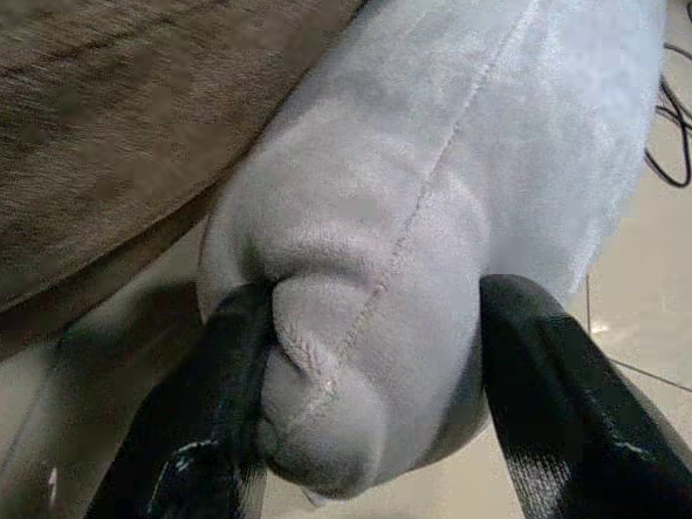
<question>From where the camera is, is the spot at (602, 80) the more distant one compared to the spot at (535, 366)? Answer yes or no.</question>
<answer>yes</answer>
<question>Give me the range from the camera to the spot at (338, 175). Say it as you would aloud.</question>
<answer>nine centimetres</answer>
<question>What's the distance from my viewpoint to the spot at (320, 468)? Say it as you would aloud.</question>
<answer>eight centimetres</answer>
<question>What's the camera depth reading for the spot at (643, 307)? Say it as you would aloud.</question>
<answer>sixty-five centimetres</answer>
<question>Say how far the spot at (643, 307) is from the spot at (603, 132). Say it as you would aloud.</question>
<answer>sixty-four centimetres</answer>
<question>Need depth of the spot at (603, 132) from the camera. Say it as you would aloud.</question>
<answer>twelve centimetres</answer>
